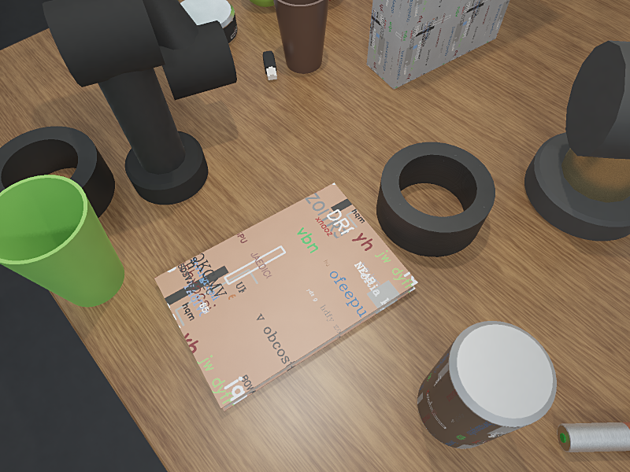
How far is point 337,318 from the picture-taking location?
41.7cm

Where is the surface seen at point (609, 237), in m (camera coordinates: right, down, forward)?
(0.295, 0.001, 0.460)

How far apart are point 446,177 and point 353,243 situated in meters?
0.130

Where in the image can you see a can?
[487, 385]

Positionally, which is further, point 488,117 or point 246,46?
point 246,46

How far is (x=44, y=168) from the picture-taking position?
20.40 inches

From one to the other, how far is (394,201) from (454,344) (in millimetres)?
178

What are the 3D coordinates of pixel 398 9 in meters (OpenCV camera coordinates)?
(0.092, -0.250, 0.506)

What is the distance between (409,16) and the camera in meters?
0.505

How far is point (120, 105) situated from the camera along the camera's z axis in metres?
0.398

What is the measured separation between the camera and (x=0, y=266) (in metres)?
1.441

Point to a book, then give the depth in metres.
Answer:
(281, 292), 0.431 metres

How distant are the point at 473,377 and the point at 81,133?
1.483 ft

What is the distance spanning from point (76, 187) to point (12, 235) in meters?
0.074

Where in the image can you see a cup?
[46, 226]

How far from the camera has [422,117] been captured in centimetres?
56.4

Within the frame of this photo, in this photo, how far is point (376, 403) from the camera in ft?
1.289

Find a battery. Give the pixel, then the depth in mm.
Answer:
(594, 436), 358 mm

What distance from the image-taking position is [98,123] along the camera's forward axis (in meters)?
0.567

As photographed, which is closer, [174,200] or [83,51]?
[83,51]

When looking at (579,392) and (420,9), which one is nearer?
(579,392)
